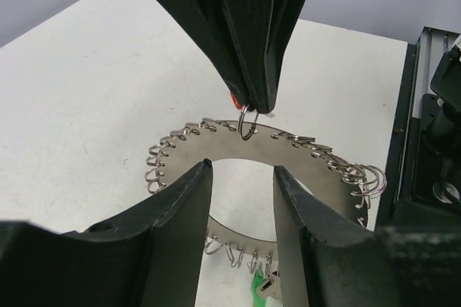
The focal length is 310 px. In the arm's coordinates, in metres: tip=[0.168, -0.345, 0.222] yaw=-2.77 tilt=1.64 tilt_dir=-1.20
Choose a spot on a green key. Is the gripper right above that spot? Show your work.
Green key: pixel (259, 304)
Going straight down, the gripper lands at: (240, 170)
Error right in the image ≈ 0.012 m
Error up in the image ≈ -0.005 m
Image right, in the arm's axes = (cos(yaw), sin(yaw)) = (cos(-2.77), sin(-2.77)) = (-0.932, -0.363)
Image up, in the arm's axes = (-sin(yaw), cos(yaw)) = (0.363, -0.932)
Move = error right · image right + error up · image up = 0.012 · (-0.932, -0.363) + (-0.005) · (0.363, -0.932) = (-0.013, 0.000) m
Target = tip + move = (0.168, -0.345) + (-0.013, 0.000) = (0.155, -0.345) m
Distance to move = √((-0.013)² + 0.000²) = 0.013 m
Lined up (within 0.02 m)? 0.013 < 0.02, so yes
